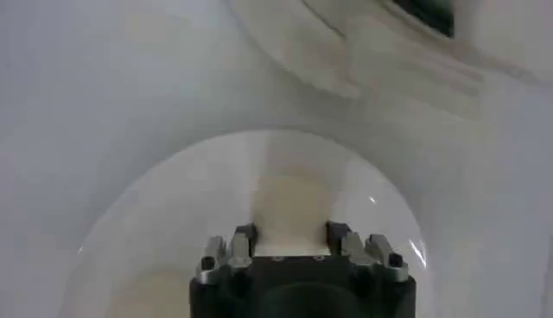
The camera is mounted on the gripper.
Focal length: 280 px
(1) Of the surface at (425, 229) and the surface at (269, 163), which sits deeper in the scene? Reply in plain English.
Solution: Between the surface at (425, 229) and the surface at (269, 163), the one lying at greater depth is the surface at (425, 229).
(2) Determine whether the surface at (483, 225) is located at a distance greater than 20 cm from the camera.
Solution: Yes.
(3) Find out if the surface at (259, 125) is farther than 60 cm from the camera
Solution: No.
(4) The surface at (211, 175) and the surface at (478, 266): which one is nearer to the camera? Reply in plain English.
Solution: In the comparison between the surface at (211, 175) and the surface at (478, 266), the closer to the camera is the surface at (211, 175).
(5) I'd like the distance from the camera to the surface at (409, 114). Report lengths in centimeters. Reply in plain English.
Solution: As far as I can tell, the surface at (409, 114) is 29 cm from the camera.
(6) Distance from the surface at (409, 114) to the surface at (211, 175) in centimeters? Reply in plain English.
Solution: distance from the surface at (211, 175) to the surface at (409, 114) is roughly 21 cm
